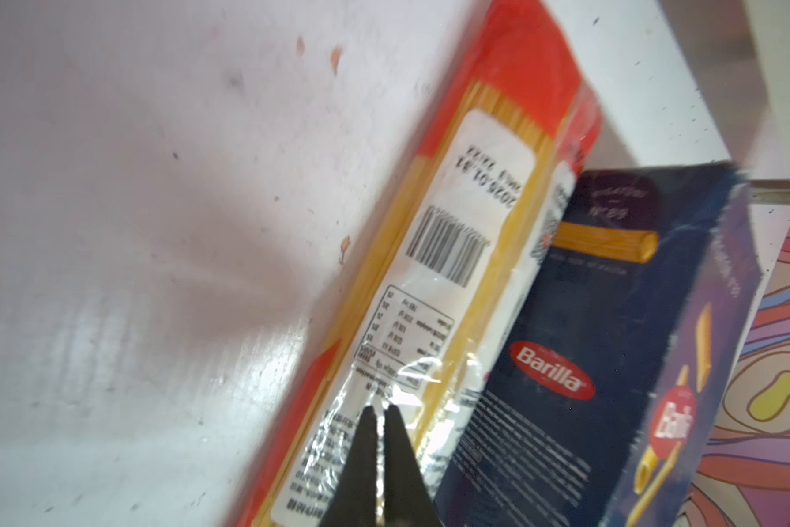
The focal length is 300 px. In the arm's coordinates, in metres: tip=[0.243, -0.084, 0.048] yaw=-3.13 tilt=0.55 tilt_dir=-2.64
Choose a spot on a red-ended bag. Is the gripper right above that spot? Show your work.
Red-ended bag: at (455, 227)
Spot straight below the gripper: (350, 393)
Gap right in the picture ≈ 0.042 m
Gap up in the picture ≈ 0.057 m
Picture right, in the arm's axes = (cos(yaw), sin(yaw)) = (cos(-3.13), sin(-3.13)) = (-1.000, -0.012)
Picture up, in the arm's axes = (-sin(yaw), cos(yaw)) = (0.012, -1.000)
Move = gap right × picture right + gap up × picture up = 0.042 × (-1.000, -0.012) + 0.057 × (0.012, -1.000) = (-0.041, -0.058) m
Target = tip + move = (0.243, -0.084) + (-0.041, -0.058) = (0.202, -0.142) m
Length of the move = √((-0.041)² + (-0.058)²) = 0.071 m
Lined up (within 0.02 m)? 0.071 ≥ 0.02, so no
